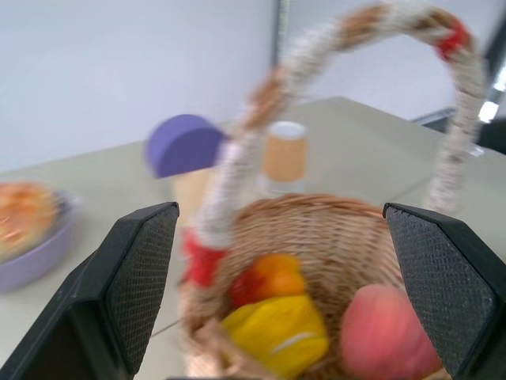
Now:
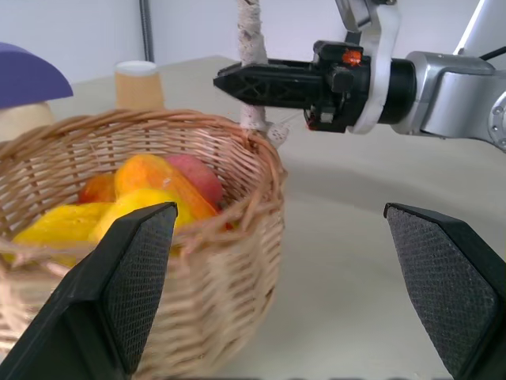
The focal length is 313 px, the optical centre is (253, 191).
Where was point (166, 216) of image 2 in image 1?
on the gripper
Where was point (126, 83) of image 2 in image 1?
[277, 146]
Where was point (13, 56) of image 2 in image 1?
[202, 133]
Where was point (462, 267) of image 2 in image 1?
on the gripper
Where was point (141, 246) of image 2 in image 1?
on the gripper
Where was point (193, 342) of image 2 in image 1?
out of view
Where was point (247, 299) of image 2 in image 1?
out of view
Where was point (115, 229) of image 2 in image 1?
on the gripper
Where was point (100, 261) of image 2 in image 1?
on the gripper
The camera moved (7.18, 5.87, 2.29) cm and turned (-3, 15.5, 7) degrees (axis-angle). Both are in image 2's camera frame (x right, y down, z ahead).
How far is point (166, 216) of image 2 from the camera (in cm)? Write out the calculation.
Match in image 1: it moves with the camera, so can't triangulate
Depth ≈ 9.8 cm
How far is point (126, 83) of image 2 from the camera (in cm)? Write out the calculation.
Match in image 1: (277, 146)
Lens distortion: small
With the camera's turn undone = (277, 146) rotated by (3, -15.5, -7) degrees = (185, 131)
Parallax in x = 185 − 126 = 59 px
Pixels from centre = 185 − 253 = -68 px
Depth = (focal length × move right − pixels from centre × move ahead) / parallax = (313 × 7.18 − (-68) × 2.29) / 59 = (2247.34 − (-155.72)) / 59 = 2403.06 / 59 = 40.7 cm
